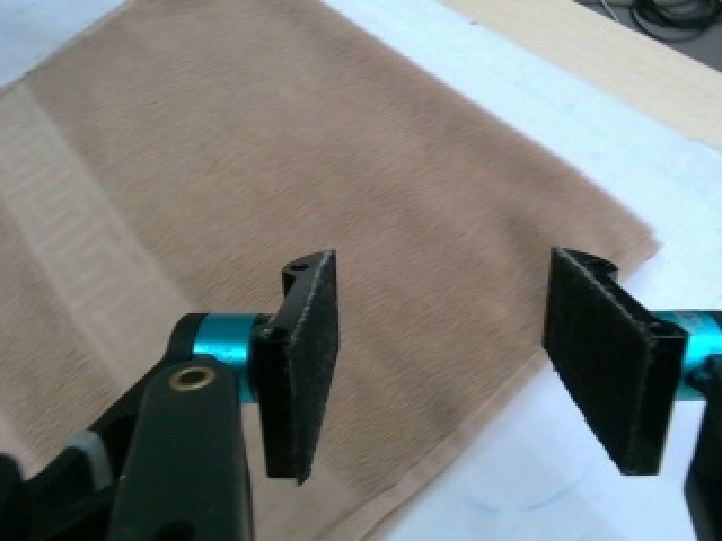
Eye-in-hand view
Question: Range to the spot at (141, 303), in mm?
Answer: The range from the camera to the spot at (141, 303) is 234 millimeters.

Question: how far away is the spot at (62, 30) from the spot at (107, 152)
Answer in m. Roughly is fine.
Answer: In the real scene, the spot at (107, 152) and the spot at (62, 30) are separated by 0.13 meters, point to point.

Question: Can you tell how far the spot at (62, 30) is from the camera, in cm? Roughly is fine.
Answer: Along the camera's viewing axis, the spot at (62, 30) is 35 centimeters out.

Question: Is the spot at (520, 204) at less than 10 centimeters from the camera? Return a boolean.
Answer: false

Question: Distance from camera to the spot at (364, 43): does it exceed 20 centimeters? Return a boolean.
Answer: true

